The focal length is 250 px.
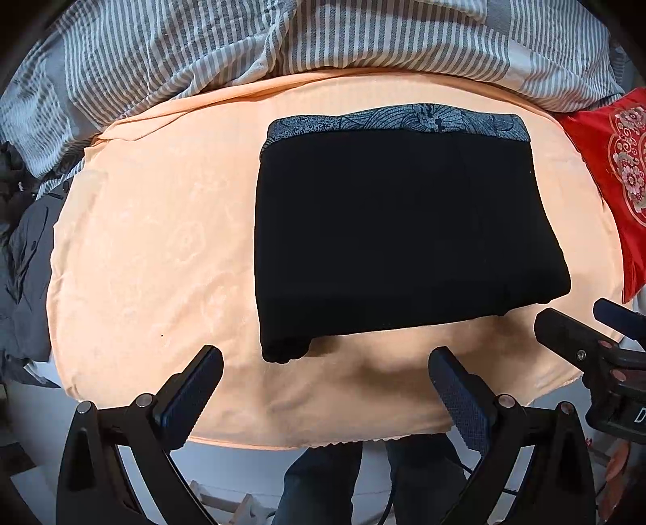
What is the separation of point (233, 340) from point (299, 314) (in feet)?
0.360

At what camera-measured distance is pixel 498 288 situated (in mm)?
162

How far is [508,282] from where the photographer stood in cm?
16.1

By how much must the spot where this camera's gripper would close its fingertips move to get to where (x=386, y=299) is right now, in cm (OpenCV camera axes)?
(4.8, -1.6, 4.9)

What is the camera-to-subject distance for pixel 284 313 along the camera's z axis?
0.196 m

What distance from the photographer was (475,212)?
172 mm

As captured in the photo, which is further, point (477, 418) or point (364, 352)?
point (364, 352)

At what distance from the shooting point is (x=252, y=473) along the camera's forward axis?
641 mm

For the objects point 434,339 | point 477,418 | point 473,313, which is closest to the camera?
point 477,418

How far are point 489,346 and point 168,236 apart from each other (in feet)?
1.382

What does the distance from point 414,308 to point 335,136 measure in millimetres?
160

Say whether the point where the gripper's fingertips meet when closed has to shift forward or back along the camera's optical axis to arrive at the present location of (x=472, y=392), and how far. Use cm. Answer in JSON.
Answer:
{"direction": "back", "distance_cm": 6.1}

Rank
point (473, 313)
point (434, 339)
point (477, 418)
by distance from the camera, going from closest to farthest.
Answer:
1. point (477, 418)
2. point (473, 313)
3. point (434, 339)

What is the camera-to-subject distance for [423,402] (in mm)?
235

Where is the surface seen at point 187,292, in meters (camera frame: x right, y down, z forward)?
(-0.163, 0.023, 0.268)

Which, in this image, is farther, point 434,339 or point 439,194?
point 434,339

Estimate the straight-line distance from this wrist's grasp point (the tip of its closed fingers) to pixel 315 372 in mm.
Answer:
133

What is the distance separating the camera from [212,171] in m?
0.288

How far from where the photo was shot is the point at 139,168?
293mm

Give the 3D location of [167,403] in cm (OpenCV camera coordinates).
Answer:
(-5.4, 4.5, 6.6)

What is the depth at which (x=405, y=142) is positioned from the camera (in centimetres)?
18.8

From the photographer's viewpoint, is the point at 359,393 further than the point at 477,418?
Yes

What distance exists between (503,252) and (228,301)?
277mm

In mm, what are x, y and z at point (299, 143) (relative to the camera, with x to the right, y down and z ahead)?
(-21, -119, 203)

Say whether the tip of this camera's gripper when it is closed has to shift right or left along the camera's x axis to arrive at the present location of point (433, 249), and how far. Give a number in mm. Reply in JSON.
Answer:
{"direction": "right", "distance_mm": 84}

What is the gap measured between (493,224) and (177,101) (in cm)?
47.1

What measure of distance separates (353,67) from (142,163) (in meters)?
0.373
